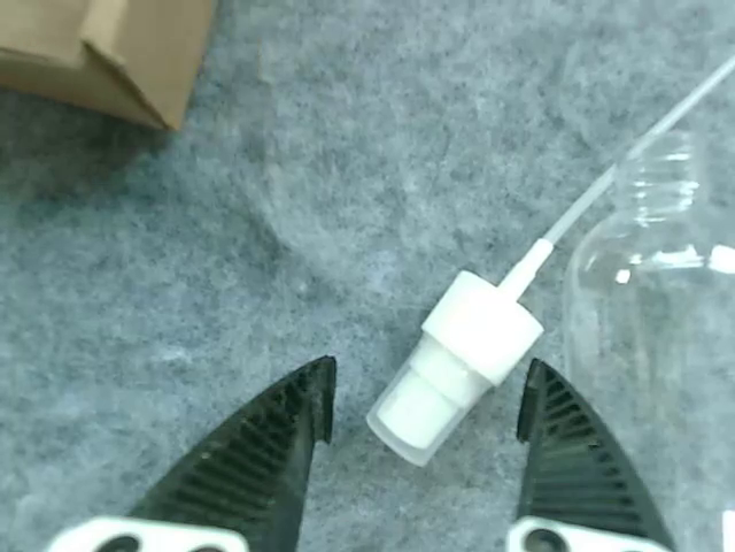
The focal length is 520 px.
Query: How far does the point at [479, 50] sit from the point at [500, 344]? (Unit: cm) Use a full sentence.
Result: The distance from the point at [500, 344] to the point at [479, 50] is 7.5 cm.
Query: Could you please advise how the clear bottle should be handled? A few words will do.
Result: Grip gently to avoid squashing it.
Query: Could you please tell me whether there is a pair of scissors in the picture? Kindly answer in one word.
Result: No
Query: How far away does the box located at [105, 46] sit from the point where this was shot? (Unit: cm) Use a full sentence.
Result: The estimated depth of the box located at [105, 46] from the camera is 8.9 cm.
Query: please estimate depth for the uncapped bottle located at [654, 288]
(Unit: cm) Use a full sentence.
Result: The distance from the camera to the uncapped bottle located at [654, 288] is 12.7 cm.
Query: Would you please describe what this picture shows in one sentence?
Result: A white spray pump with a thin tube lies between two dark gripper fingers on a grey fuzzy surface, with a clear open bottle to the right and part of a brown cardboard box at the top left.
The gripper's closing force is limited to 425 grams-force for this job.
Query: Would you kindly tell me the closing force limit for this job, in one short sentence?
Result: The closing force limit is 425 grams-force.
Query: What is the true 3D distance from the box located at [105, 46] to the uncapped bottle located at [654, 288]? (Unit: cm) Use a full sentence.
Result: The box located at [105, 46] and the uncapped bottle located at [654, 288] are 12.7 cm apart.
